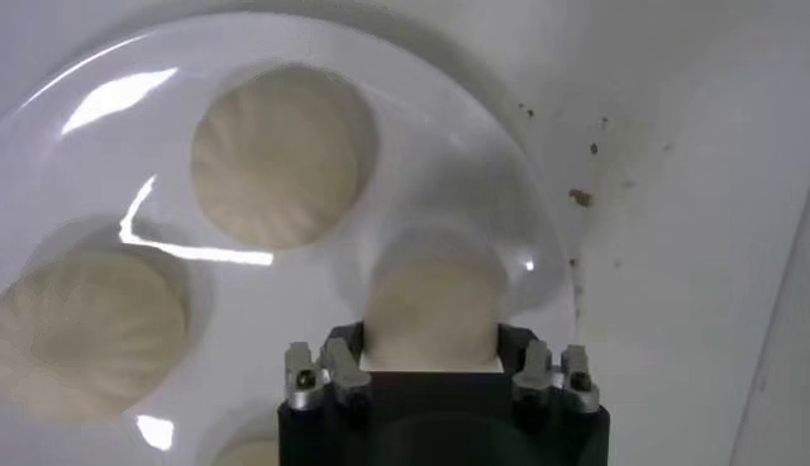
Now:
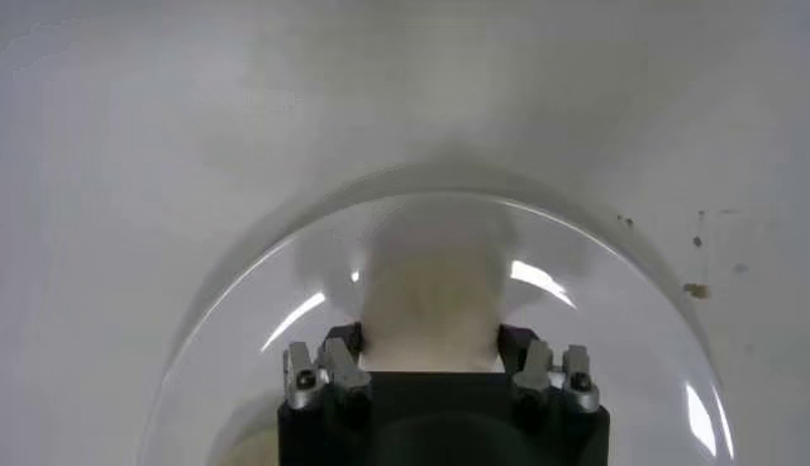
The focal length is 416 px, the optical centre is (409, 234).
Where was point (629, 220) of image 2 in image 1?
[530, 112]
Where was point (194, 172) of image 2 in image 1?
out of view
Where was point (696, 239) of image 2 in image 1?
[593, 147]
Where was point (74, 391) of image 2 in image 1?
out of view
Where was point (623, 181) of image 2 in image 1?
[534, 70]
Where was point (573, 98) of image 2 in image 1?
out of view
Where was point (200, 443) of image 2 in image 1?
[10, 264]
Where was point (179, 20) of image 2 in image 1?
out of view
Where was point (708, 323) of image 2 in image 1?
[585, 235]
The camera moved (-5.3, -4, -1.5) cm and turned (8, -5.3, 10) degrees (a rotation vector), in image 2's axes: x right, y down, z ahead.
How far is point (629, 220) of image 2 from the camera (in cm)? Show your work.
Match in image 1: (530, 112)
Lens distortion: small
Corrected for the turn = (530, 112) rotated by (-8, 5.3, -10) degrees = (550, 148)
Disparity in x = 550 - 629 = -79 px
Pixels from centre = 550 - 409 = 141 px
Depth = (focal length * move right - pixels from centre * move ahead) / disparity = (416 * (-5.3) - 141 * (-1.5)) / (-79) = (-2204.8 - (-211.5)) / (-79) = -1993.3 / (-79) = 25.2 cm
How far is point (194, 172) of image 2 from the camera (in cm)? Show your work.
Match in image 1: out of view, so can't triangulate
Depth ~ 24.6 cm
